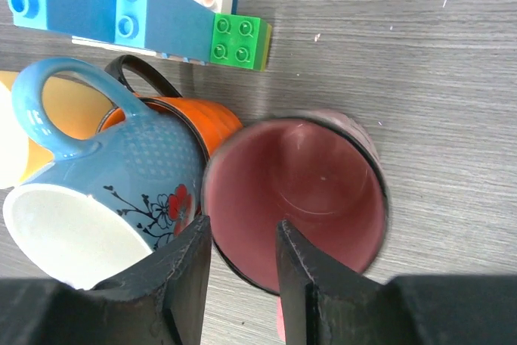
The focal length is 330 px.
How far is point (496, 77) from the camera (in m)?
0.205
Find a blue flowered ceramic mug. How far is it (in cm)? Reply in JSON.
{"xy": [104, 206], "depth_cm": 12.8}
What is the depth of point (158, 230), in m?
0.142
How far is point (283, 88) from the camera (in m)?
0.248
